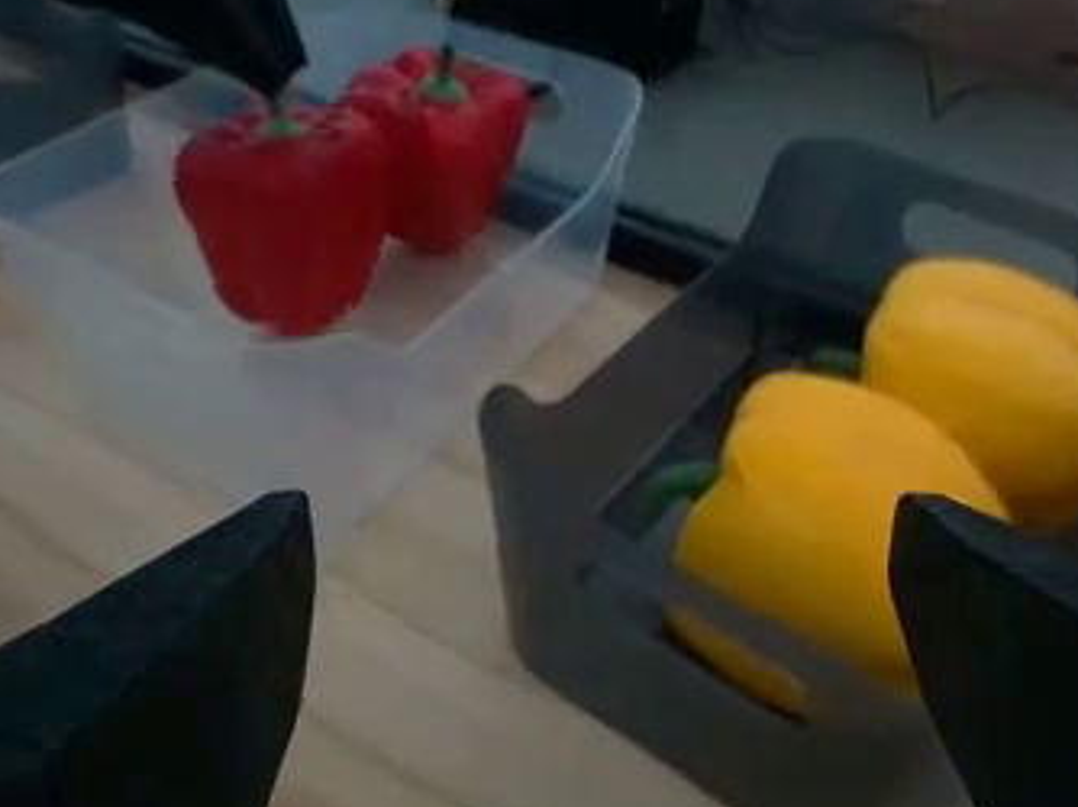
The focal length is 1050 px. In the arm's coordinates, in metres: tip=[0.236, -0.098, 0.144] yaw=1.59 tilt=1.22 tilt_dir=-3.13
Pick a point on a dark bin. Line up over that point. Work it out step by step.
Dark bin: pixel (556, 527)
Spot straight below the gripper: below the picture
Error right in the picture: about -0.001 m
Error up in the picture: about 0.082 m
Picture right, in the arm's axes = (cos(yaw), sin(yaw)) = (cos(1.59), sin(1.59)) = (-0.019, 1.000)
Picture up, in the arm's axes = (-sin(yaw), cos(yaw)) = (-1.000, -0.019)
Move = error right * picture right + error up * picture up = -0.001 * (-0.019, 1.000) + 0.082 * (-1.000, -0.019) = (-0.082, -0.003) m
Target = tip + move = (0.236, -0.098) + (-0.082, -0.003) = (0.154, -0.101) m
Distance to move = sqrt((-0.082)^2 + (-0.003)^2) = 0.082 m
Lined up to begin with (within 0.02 m)? 0.082 >= 0.02, so no
